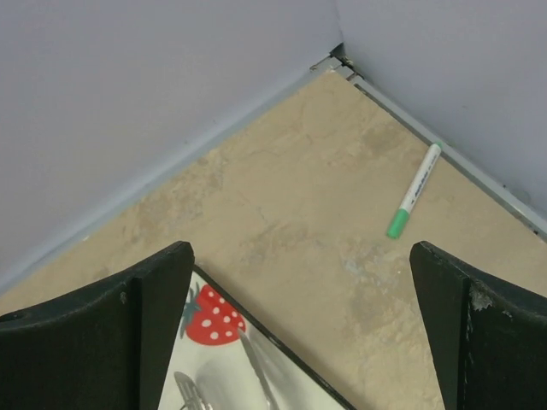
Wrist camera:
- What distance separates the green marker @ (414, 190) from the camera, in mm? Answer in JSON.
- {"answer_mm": 374}
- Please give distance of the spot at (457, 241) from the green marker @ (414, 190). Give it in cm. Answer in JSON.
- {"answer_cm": 6.8}
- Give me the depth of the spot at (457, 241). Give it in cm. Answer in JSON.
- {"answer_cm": 34.1}
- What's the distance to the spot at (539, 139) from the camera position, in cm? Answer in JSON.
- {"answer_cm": 30.9}
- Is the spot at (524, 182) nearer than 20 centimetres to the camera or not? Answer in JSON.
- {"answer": false}
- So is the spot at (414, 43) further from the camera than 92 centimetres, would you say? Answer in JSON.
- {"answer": false}
